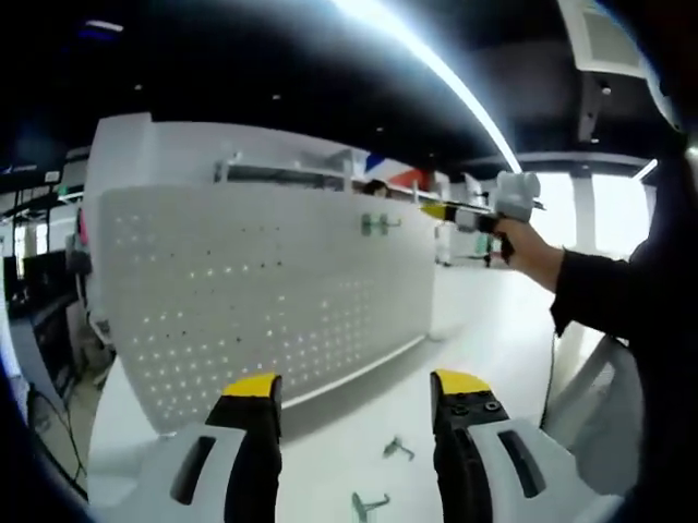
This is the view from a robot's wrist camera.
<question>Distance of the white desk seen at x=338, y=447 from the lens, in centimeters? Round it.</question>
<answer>26 centimeters</answer>
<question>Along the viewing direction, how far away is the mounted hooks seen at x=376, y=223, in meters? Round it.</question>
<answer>0.45 meters</answer>
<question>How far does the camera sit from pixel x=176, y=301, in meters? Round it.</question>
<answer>0.23 meters</answer>
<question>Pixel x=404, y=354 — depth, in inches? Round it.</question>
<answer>21 inches</answer>
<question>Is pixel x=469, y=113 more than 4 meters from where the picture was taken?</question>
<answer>No</answer>
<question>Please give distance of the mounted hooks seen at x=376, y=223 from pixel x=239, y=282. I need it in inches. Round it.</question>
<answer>11 inches</answer>
